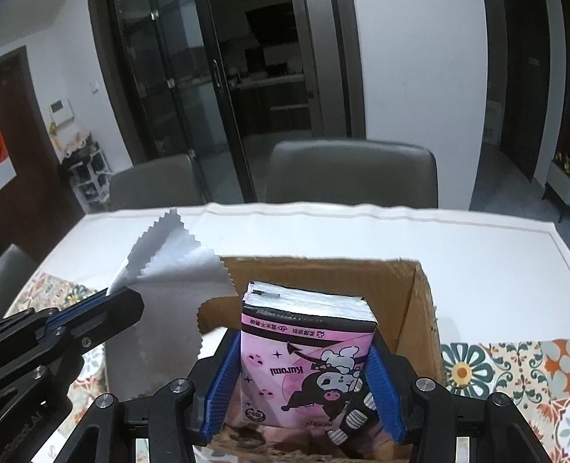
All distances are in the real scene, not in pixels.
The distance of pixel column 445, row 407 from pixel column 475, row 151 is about 54.3 in.
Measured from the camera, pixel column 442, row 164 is 44.8 in away.
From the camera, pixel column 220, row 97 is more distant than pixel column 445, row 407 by 50.2 in.
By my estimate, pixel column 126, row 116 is 58.7 in from the camera.
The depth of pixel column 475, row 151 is 40.3 in.
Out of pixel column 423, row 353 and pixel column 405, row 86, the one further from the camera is pixel column 405, row 86.
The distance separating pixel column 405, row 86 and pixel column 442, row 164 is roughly 16.7 in.
